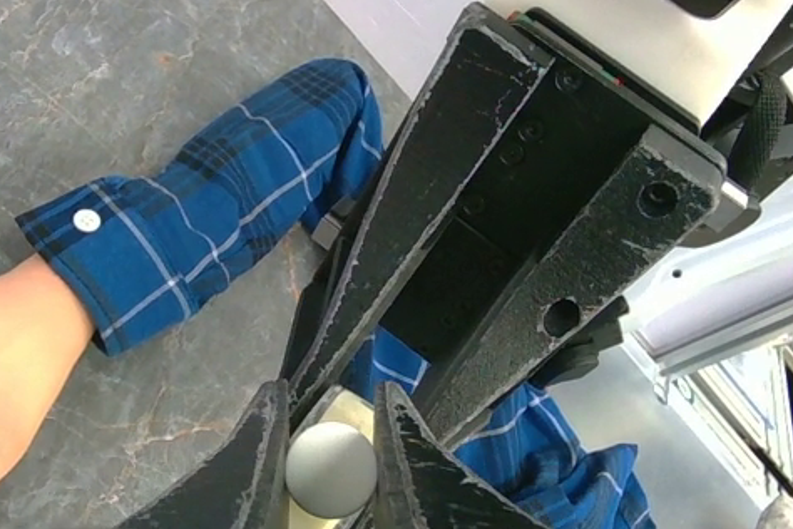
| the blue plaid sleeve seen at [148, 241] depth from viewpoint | 368 millimeters |
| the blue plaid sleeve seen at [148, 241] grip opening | 84 millimeters |
